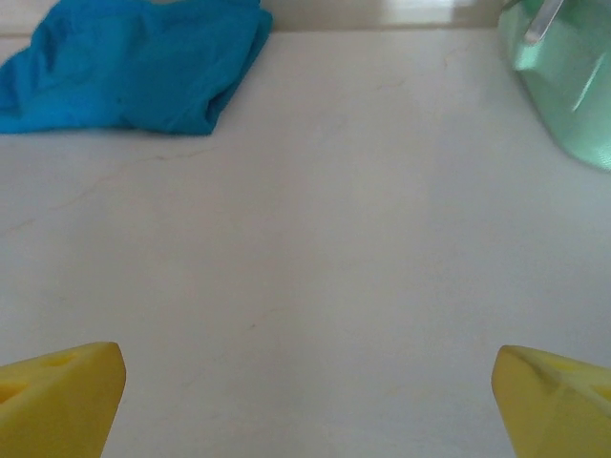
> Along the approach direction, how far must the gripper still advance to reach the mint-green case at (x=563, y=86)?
Looking down the gripper's axis, the fingertips are behind the mint-green case at (x=563, y=86) by 17.6 centimeters.
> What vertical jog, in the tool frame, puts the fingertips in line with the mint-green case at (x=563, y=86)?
In tool coordinates, the vertical delta from the gripper's pointing axis to the mint-green case at (x=563, y=86) is 4.8 centimeters up.
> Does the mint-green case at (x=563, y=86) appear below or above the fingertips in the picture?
In the picture, the mint-green case at (x=563, y=86) is above the fingertips.
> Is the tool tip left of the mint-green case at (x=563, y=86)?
Yep
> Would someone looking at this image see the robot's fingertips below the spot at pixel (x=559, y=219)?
Yep.
